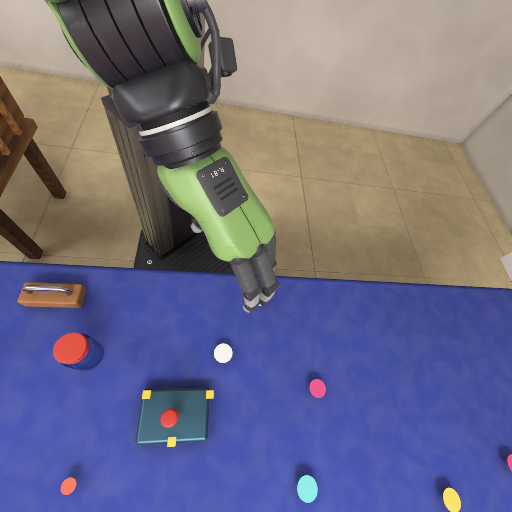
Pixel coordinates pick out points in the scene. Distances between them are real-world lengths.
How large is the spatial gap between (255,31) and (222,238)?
224.6 cm

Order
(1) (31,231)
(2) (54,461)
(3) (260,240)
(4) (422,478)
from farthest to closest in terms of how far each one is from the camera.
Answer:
(1) (31,231)
(4) (422,478)
(2) (54,461)
(3) (260,240)

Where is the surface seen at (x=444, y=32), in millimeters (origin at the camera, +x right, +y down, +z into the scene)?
(1333, -1581, 1890)

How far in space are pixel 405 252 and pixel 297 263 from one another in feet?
2.74

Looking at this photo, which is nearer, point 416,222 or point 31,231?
point 31,231

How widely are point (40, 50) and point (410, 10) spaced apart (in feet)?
8.47

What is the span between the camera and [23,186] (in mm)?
1569

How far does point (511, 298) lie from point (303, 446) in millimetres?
876

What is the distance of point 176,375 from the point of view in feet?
2.00

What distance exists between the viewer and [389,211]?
2.07m

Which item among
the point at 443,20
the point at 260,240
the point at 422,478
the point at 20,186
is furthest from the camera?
the point at 443,20

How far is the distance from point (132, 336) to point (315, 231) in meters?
1.44

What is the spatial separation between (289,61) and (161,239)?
70.10 inches

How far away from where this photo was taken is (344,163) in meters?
2.23

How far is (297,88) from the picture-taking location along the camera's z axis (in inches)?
86.80

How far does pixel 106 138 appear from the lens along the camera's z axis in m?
1.86

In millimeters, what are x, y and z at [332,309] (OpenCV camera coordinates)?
(218, 153, 763)

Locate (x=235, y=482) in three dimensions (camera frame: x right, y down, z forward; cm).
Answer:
(-4.1, 45.8, 54.0)

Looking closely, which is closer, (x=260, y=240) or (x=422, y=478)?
(x=260, y=240)

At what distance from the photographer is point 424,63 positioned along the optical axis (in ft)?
6.77

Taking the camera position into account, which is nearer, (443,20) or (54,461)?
(54,461)

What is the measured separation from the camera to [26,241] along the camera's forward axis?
4.176ft

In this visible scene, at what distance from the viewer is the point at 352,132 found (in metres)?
2.46
